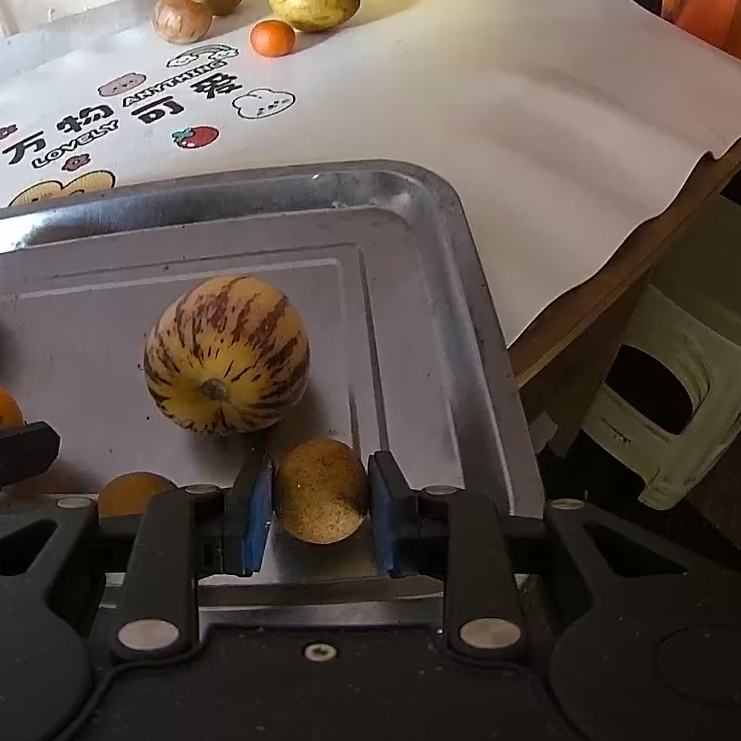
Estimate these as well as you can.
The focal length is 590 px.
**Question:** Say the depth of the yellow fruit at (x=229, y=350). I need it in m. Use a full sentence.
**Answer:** The photo places the yellow fruit at (x=229, y=350) at a depth of 0.167 meters.

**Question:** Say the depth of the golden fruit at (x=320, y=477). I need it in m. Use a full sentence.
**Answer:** The photo places the golden fruit at (x=320, y=477) at a depth of 0.133 meters.

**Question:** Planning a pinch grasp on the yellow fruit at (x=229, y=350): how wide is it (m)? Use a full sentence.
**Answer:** Side to side, the width of the yellow fruit at (x=229, y=350) is about 0.051 meters.

